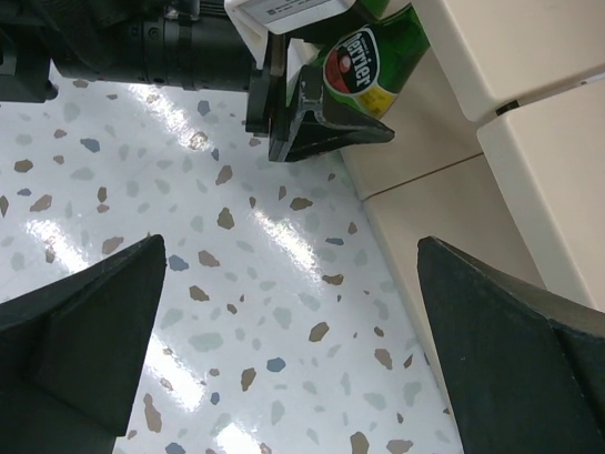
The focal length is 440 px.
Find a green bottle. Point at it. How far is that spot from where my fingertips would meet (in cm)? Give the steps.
Where the fingertips would meet: pixel (289, 247), depth ≈ 14.9 cm
Green bottle: pixel (367, 68), depth ≈ 25.8 cm
Ahead = object depth - fingertip depth = 25.8 - 14.9 = 10.9 cm
Right of the fingertips ≈ 4.5 cm
Down from the fingertips ≈ -9.3 cm
Distance = √(ahead² + right² + down²) = √(10.9² + 4.5² + (-9.3)²) = 15.0 cm
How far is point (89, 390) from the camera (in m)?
0.095
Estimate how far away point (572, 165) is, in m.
0.177
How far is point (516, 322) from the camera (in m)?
0.083
